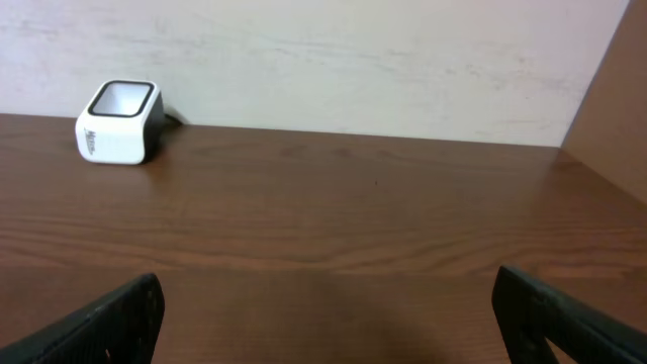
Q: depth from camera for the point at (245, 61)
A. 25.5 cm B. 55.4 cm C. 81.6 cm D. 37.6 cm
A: B
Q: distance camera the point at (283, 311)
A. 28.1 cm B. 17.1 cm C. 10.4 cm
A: A
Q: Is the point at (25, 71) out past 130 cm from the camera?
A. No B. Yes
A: A
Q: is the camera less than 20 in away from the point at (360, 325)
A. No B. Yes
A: B
